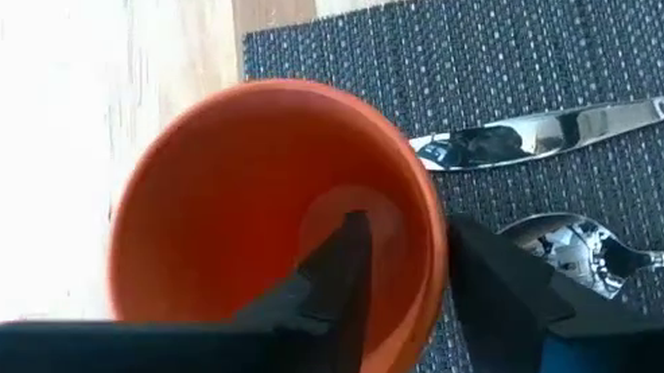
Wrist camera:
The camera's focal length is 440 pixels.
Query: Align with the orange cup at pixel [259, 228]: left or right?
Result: left
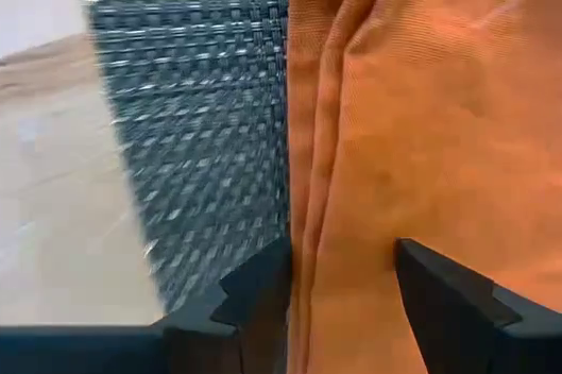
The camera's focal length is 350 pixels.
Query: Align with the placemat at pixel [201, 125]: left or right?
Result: left
